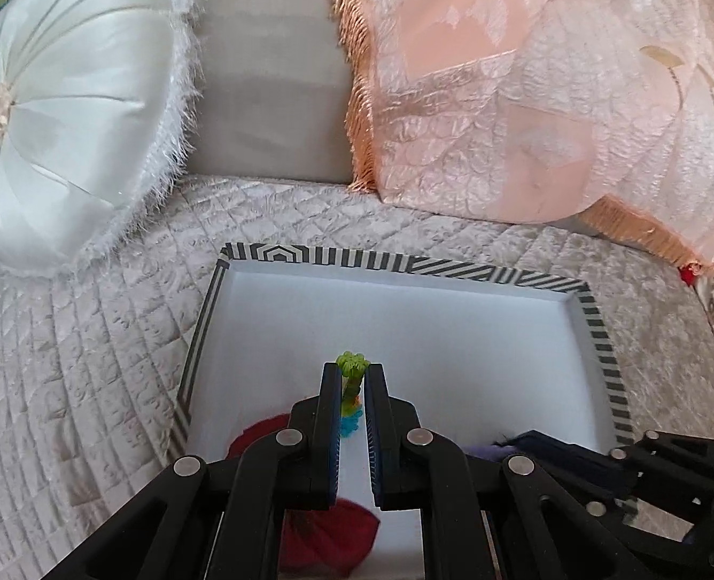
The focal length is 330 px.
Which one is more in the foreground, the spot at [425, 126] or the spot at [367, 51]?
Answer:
spot at [367, 51]
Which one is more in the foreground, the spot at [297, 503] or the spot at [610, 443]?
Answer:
spot at [297, 503]
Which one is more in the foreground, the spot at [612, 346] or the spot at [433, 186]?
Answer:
spot at [612, 346]
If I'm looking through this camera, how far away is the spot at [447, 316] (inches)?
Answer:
10.4
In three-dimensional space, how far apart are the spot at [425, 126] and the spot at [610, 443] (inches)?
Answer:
13.2
